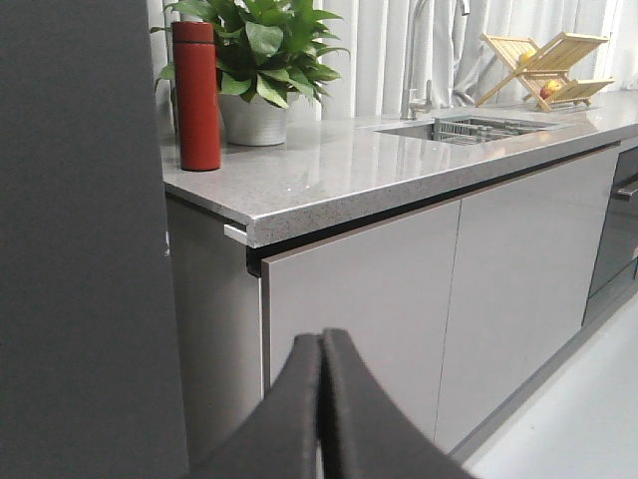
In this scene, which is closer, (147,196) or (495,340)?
(147,196)

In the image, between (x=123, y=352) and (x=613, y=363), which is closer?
(x=123, y=352)

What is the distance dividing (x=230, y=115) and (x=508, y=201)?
2.255ft

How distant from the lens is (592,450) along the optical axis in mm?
1574

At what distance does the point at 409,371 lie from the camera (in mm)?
1047

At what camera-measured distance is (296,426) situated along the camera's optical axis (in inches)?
2.92

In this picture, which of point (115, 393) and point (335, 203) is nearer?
point (115, 393)

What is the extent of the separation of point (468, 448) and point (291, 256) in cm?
106.4

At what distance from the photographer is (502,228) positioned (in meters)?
1.20

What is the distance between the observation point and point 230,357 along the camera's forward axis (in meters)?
0.81

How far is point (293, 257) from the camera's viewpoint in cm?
72.2

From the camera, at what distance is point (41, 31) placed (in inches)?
15.56

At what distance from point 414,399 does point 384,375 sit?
163 millimetres

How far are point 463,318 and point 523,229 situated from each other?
308 mm

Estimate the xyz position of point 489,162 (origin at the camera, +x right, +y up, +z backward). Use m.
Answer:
(0.377, 0.142, -1.068)

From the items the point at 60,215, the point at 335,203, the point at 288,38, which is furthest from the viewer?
the point at 288,38

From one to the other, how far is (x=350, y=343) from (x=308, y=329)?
2.292ft

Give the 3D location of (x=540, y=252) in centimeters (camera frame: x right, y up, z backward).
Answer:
(64.5, -7.2, -141.7)

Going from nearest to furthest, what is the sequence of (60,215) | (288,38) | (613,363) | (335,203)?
1. (60,215)
2. (335,203)
3. (288,38)
4. (613,363)

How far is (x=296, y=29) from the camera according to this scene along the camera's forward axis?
1131mm

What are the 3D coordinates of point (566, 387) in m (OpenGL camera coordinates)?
(0.946, -0.601, -1.867)

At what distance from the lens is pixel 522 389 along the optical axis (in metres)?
1.69

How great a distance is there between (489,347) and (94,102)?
3.951ft
